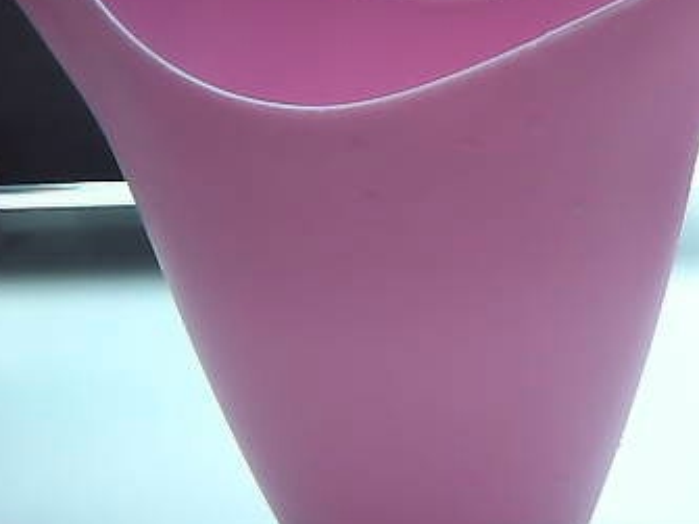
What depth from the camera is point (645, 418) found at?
389 millimetres

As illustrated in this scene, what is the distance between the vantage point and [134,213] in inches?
25.84

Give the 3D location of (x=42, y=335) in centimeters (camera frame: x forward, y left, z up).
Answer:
(51.1, 15.6, -3.8)

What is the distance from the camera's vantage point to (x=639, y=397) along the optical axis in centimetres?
40.4

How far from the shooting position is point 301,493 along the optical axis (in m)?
0.25

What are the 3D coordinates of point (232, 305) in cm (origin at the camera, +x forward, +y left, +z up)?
(21.2, 2.5, -1.0)

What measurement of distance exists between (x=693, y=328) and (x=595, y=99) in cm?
31.3

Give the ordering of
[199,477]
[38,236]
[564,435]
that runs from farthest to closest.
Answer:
1. [38,236]
2. [199,477]
3. [564,435]

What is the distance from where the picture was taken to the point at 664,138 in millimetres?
185

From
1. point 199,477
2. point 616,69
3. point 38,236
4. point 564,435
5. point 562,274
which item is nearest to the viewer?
point 616,69

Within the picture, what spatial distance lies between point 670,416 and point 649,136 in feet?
0.78

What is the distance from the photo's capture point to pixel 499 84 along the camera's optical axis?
16.8 centimetres

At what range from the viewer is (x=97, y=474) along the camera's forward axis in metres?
0.40

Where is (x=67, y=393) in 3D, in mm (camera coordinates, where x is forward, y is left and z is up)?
(456, 129, -61)

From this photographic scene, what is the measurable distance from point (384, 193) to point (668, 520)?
215 mm

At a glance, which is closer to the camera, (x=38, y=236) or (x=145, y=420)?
(x=145, y=420)

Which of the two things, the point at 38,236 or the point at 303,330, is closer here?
the point at 303,330

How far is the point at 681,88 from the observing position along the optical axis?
0.588 ft

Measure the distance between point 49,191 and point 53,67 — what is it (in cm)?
10.3

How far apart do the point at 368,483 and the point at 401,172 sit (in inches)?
3.60

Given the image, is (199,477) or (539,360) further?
(199,477)

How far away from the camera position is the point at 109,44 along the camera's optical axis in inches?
7.13

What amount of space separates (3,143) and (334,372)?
0.47 m
